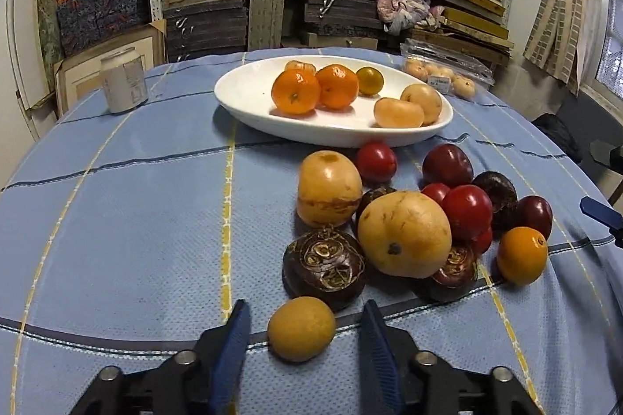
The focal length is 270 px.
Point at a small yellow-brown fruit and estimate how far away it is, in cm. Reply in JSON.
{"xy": [302, 328], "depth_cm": 10.2}
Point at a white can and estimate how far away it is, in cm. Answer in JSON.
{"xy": [124, 79], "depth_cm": 25.6}
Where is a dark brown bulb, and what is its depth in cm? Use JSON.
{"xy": [324, 266], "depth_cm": 12.1}
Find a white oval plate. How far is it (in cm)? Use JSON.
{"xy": [253, 100], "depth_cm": 27.2}
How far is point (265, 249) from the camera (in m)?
0.154
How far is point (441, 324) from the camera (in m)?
0.128
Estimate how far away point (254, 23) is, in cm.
96.7
